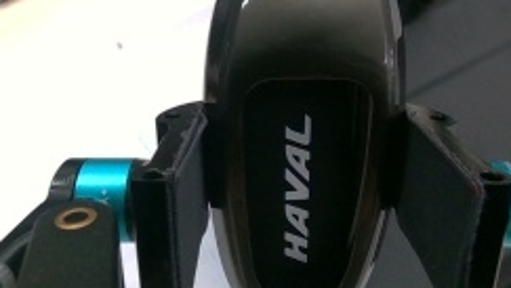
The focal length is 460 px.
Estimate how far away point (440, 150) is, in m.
0.076
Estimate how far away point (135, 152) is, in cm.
22.8
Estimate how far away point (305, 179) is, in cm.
8.7
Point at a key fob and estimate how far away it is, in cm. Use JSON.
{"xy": [301, 85], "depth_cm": 8.1}
